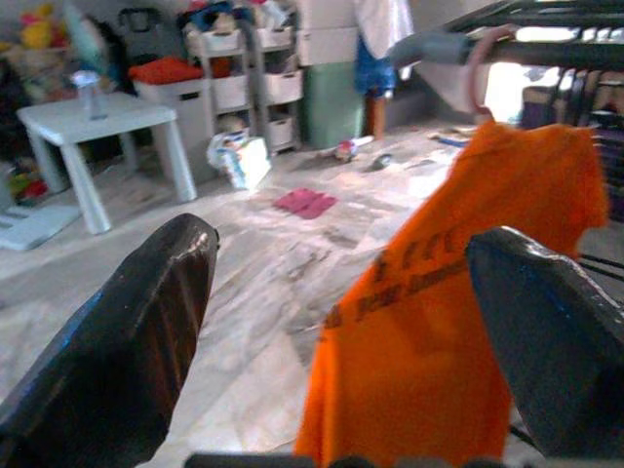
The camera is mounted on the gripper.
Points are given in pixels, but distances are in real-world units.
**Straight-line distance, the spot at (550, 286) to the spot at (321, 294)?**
123.9cm.

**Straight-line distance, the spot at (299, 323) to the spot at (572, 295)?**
115.4cm.

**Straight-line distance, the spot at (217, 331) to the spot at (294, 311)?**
23.6cm.

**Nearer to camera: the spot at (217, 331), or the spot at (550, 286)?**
The spot at (550, 286).

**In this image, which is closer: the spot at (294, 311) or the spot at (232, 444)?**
The spot at (232, 444).

